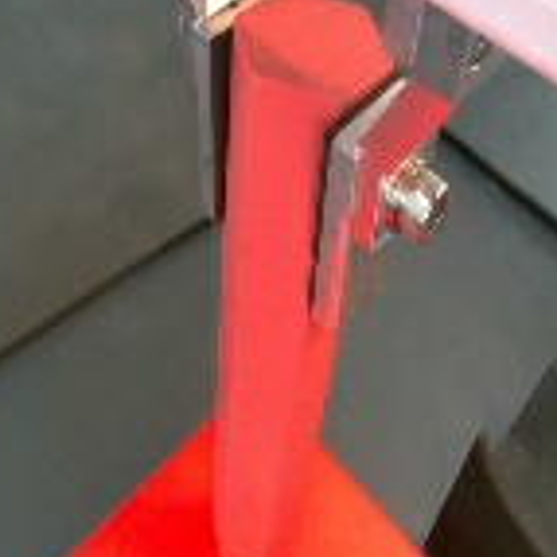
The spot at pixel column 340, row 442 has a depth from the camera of thirty-three centimetres.
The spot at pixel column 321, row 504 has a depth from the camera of twenty-six centimetres.
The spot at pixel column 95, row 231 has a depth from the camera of thirty-seven centimetres.
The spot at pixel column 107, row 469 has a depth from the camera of thirty-one centimetres.
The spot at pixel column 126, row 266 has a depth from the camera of thirty-eight centimetres.
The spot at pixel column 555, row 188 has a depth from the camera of forty-five centimetres.
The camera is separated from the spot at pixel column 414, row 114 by thirteen centimetres.
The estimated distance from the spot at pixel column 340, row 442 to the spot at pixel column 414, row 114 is twenty-three centimetres.
